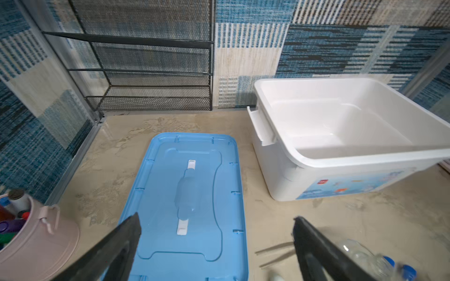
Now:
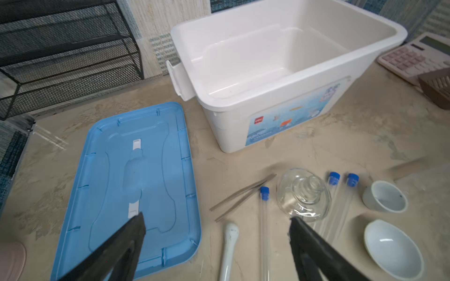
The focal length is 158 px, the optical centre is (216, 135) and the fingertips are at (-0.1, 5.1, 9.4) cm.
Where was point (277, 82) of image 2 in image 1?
[360, 158]
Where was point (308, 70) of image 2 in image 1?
[387, 156]
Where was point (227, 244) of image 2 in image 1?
out of view
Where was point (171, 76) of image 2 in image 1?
[252, 120]
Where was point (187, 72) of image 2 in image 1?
[272, 122]
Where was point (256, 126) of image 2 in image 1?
[317, 186]
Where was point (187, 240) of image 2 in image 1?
[231, 277]
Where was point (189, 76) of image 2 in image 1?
[275, 126]
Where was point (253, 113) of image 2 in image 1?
[322, 175]
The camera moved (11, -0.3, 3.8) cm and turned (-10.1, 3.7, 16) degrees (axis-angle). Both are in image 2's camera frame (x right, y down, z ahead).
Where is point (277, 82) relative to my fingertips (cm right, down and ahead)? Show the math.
In image 1: (360, 158)
Lens distortion: small
Without the rotation = (360, 158) rotated by (10.1, -3.7, -16) degrees = (341, 92)
Parallax in x = 341 - 277 = 64 px
Pixels from centre = 341 - 216 = 125 px
Depth = (focal length * move right - pixels from centre * move ahead) / parallax = (158 * 11 - 125 * 3.8) / 64 = (1738 - 475) / 64 = 1263 / 64 = 19.7 cm
Right of the camera ~ 7.7 cm
Down from the camera ~ -6.3 cm
Offset = (right, down, depth) - fingertips = (7.7, -6.3, 19.7) - (-0.1, 5.1, 9.4) = (7.8, -11.4, 10.3) cm
Would the fingertips close on that exact spot? no
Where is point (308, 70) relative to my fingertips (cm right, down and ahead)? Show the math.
In image 1: (387, 156)
Lens distortion: small
Without the rotation = (387, 156) rotated by (10.1, -3.7, -16) degrees = (365, 84)
Parallax in x = 365 - 308 = 57 px
Pixels from centre = 365 - 216 = 149 px
Depth = (focal length * move right - pixels from centre * move ahead) / parallax = (158 * 11 - 149 * 3.8) / 57 = (1738 - 566.2) / 57 = 1171.8 / 57 = 20.6 cm
Right of the camera ~ 12.2 cm
Down from the camera ~ -7.9 cm
Offset = (right, down, depth) - fingertips = (12.2, -7.9, 20.6) - (-0.1, 5.1, 9.4) = (12.3, -13.0, 11.2) cm
Would the fingertips close on that exact spot? no
